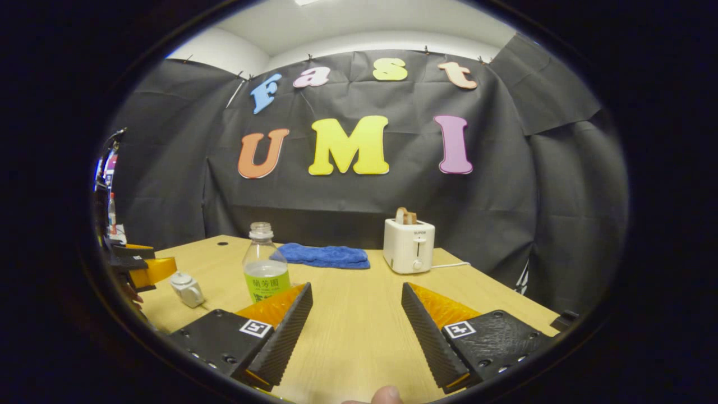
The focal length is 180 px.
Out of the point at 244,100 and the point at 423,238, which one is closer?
the point at 423,238

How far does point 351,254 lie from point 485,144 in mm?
800

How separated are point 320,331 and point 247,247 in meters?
0.625

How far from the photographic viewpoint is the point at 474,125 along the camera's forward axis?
649mm

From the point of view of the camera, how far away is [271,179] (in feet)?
2.564

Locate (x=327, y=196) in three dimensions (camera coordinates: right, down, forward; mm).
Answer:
(-142, -47, 751)

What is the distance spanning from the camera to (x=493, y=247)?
0.626 meters

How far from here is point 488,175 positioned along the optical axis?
63.4 centimetres

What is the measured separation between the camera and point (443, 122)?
0.676 meters

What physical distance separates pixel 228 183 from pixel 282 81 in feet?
2.752

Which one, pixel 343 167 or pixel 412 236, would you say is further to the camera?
pixel 343 167

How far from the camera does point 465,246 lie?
66.4 centimetres

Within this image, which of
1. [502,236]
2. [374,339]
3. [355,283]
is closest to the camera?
[374,339]

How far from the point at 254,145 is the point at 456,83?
1205 millimetres

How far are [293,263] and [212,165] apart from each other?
85.9 centimetres

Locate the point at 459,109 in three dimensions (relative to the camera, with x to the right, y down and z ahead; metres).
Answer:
(0.492, -0.549, 0.669)

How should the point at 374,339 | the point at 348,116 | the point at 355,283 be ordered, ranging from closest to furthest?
the point at 374,339
the point at 355,283
the point at 348,116

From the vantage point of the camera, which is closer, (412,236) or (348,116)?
(412,236)

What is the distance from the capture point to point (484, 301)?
28.3 centimetres

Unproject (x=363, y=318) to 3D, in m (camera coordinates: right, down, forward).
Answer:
(0.006, 0.247, 0.284)

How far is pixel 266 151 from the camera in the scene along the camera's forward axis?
797mm

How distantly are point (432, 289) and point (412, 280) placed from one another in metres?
0.074

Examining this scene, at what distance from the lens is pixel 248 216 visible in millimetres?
795
